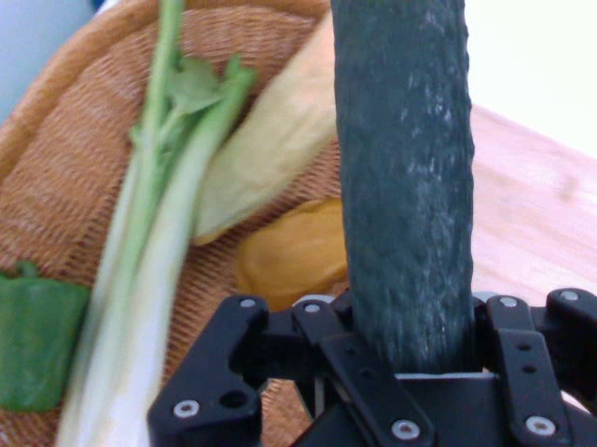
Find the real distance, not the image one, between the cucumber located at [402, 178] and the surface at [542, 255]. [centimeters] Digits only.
31.5
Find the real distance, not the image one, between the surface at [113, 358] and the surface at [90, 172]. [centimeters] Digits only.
13.5
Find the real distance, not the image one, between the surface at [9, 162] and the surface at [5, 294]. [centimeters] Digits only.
8.4
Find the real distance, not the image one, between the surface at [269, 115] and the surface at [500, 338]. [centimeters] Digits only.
24.0
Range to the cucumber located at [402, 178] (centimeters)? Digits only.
13.5
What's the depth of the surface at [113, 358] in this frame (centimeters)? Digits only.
32.9
